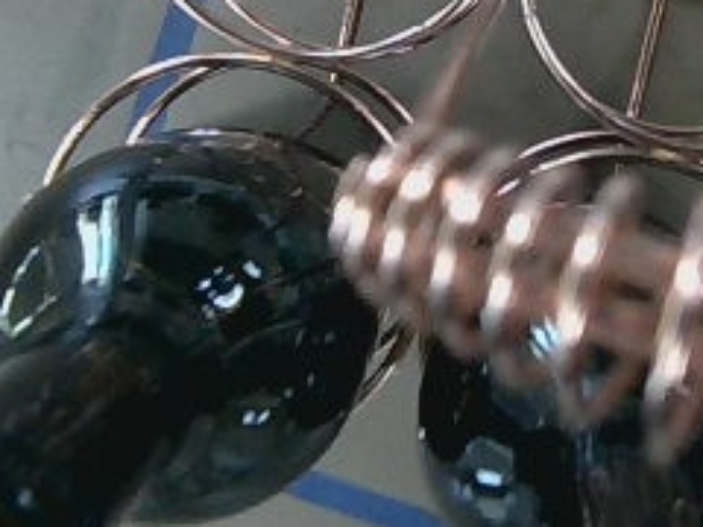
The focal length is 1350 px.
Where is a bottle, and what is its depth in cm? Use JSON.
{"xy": [171, 326], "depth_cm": 21.0}
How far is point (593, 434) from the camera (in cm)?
20.1
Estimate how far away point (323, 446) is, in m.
0.25
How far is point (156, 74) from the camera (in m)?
0.29
